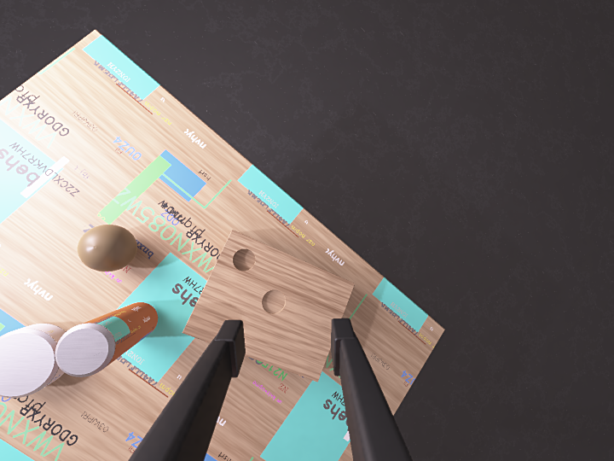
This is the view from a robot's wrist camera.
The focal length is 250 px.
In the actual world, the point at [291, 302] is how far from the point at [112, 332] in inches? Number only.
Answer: 8.6
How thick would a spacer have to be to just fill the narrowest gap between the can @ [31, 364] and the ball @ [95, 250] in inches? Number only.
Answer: 3.9
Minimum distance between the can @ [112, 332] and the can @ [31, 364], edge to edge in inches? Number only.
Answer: 2.4
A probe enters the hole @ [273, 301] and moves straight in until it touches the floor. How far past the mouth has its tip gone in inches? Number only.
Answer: 0.2
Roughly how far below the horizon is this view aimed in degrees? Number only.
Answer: 77
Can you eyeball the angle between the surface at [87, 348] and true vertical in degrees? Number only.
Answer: 90
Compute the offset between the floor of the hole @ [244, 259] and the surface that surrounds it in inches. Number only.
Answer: 0.5
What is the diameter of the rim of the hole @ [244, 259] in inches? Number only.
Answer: 1.3
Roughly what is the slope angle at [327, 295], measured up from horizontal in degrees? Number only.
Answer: 0
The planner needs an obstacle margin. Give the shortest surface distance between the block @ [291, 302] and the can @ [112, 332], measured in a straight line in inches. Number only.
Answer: 1.8
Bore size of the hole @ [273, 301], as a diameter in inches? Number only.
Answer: 1.4
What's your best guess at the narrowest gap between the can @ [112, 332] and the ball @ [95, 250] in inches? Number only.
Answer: 2.1
